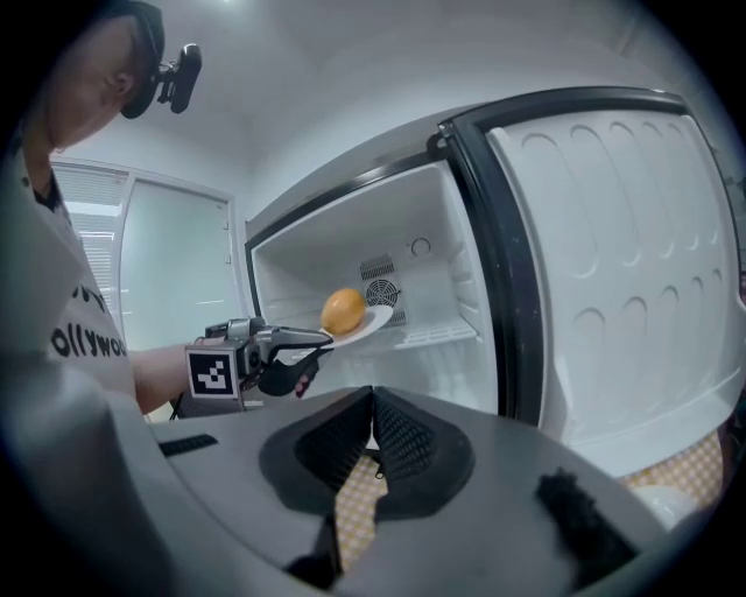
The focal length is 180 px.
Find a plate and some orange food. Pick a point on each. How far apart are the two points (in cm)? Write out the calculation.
Plate: at (377, 316), depth ≈ 28.5 cm
Orange food: at (343, 311), depth ≈ 26.2 cm
Gap across the image ≈ 5.2 cm
Depth gap = 28.5 - 26.2 = 2.3 cm
Distance = √(gap across the image² + depth gap²) = √(5.2² + 2.3²) = 5.7 cm
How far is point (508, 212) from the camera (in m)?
0.123
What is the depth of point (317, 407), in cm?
7.4
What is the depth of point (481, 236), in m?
0.169
